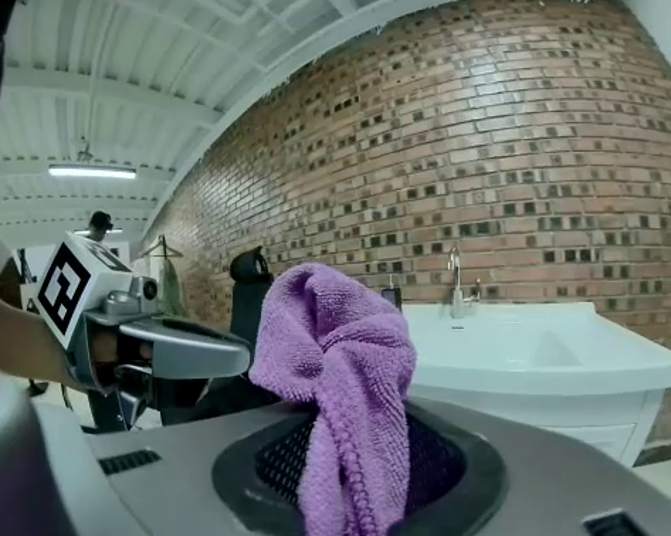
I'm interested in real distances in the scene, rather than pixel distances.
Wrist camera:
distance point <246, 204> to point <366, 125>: 42.8 in
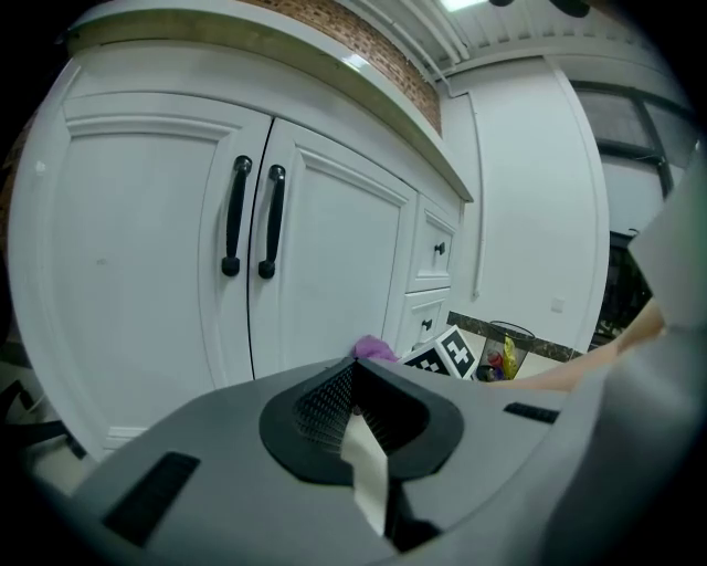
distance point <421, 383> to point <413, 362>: 5.4 in
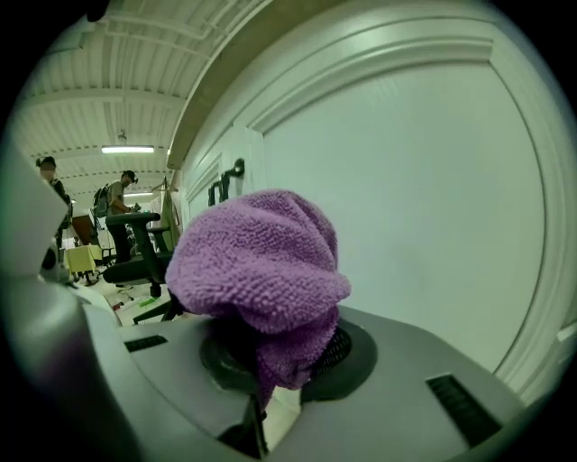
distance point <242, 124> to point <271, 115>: 2.0 in
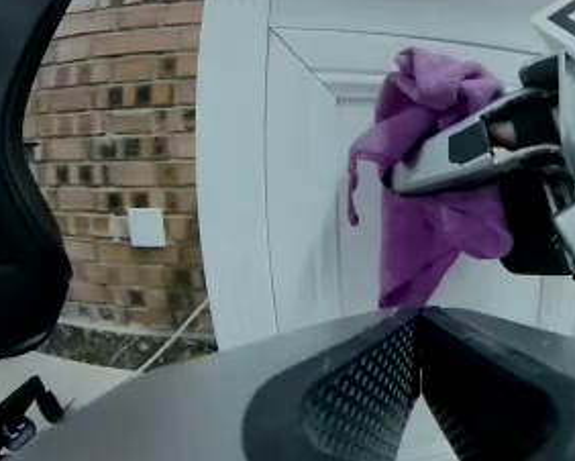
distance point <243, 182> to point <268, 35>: 4.3 in
